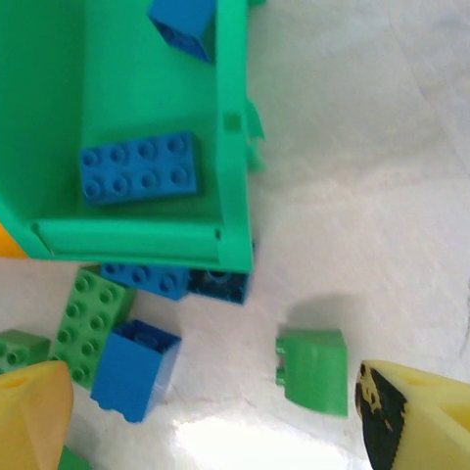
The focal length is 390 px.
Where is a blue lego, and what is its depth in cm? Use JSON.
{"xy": [138, 357], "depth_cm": 19.5}
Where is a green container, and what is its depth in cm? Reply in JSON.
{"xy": [67, 75], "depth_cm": 21.6}
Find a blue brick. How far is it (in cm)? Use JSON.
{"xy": [166, 281], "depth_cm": 20.3}
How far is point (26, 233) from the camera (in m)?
0.188
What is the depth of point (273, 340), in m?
0.209
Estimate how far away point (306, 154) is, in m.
0.203
